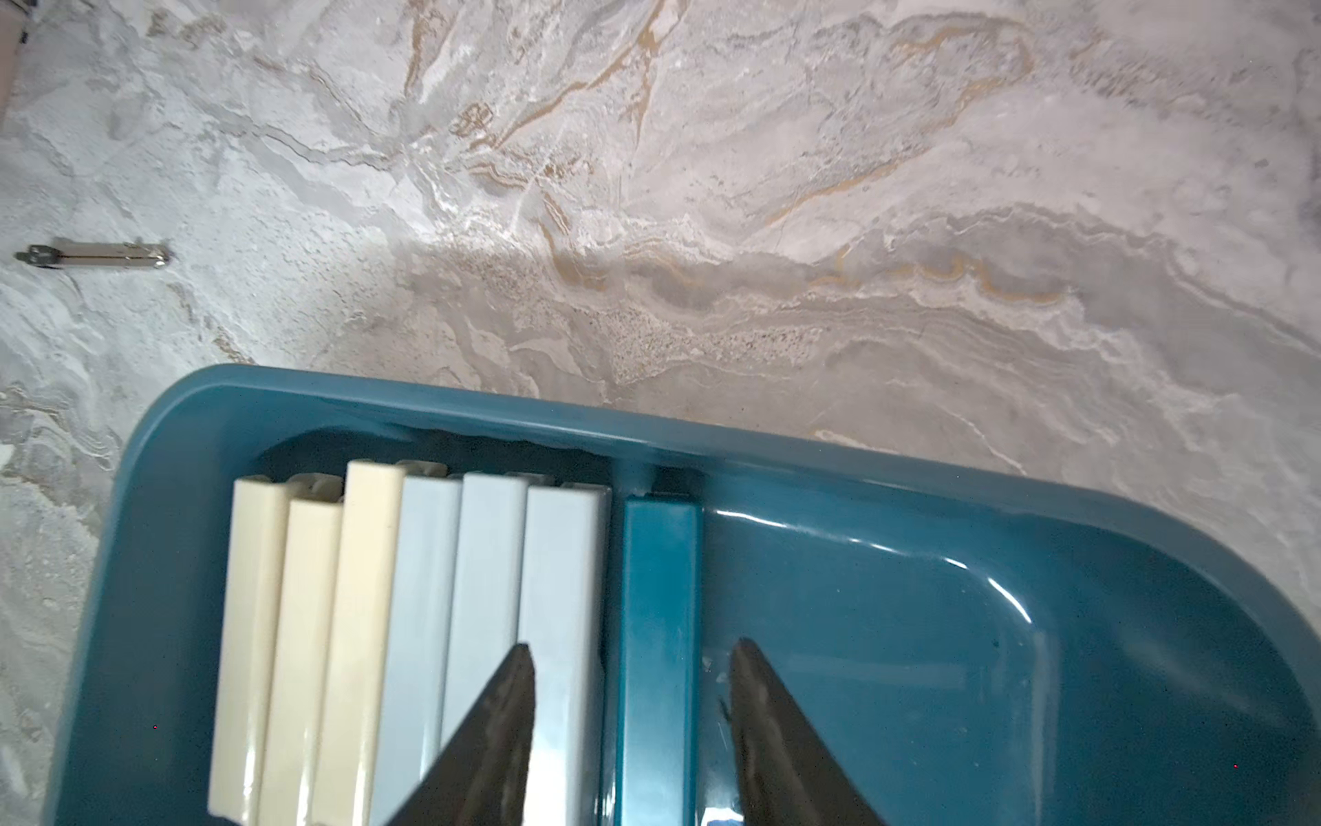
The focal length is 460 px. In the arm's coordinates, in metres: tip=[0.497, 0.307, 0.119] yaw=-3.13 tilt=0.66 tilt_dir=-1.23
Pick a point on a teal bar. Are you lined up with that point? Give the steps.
Teal bar: at (658, 607)
Going straight down, the gripper lands at: (683, 599)
Error right in the picture ≈ -0.008 m
Error up in the picture ≈ -0.003 m
Picture right, in the arm's axes = (cos(yaw), sin(yaw)) = (cos(-3.13), sin(-3.13)) = (-1.000, -0.012)
Picture up, in the arm's axes = (-sin(yaw), cos(yaw)) = (0.012, -1.000)
Move = error right × picture right + error up × picture up = -0.008 × (-1.000, -0.012) + (-0.003) × (0.012, -1.000) = (0.008, 0.003) m
New position = tip + move = (0.497, 0.307) + (0.008, 0.003) = (0.505, 0.310) m
Length of the move = √(0.008² + 0.003²) = 0.009 m
Lined up (within 0.02 m)? 0.009 < 0.02, so yes
